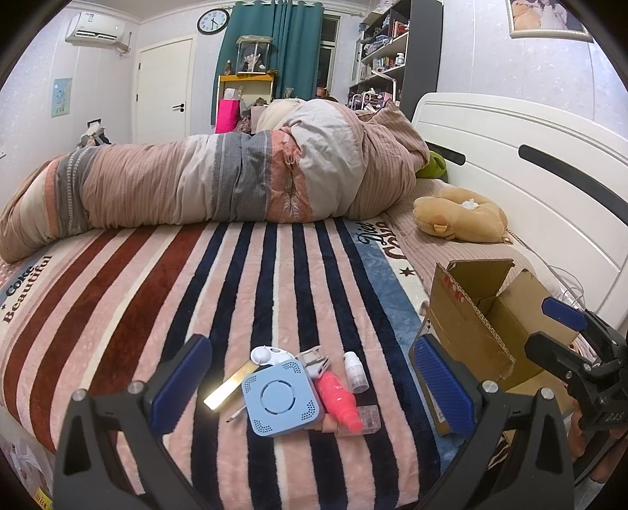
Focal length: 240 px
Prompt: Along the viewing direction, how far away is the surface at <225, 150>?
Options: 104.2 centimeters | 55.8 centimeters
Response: 55.8 centimeters

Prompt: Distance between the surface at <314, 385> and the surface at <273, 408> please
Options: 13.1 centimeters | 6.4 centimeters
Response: 6.4 centimeters

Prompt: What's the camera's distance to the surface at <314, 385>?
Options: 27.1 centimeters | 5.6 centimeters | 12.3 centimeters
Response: 27.1 centimeters

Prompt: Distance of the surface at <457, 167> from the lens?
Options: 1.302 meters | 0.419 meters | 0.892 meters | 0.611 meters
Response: 0.892 meters

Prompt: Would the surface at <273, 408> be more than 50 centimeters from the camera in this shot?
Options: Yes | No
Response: No

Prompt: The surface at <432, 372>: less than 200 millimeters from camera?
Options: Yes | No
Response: Yes

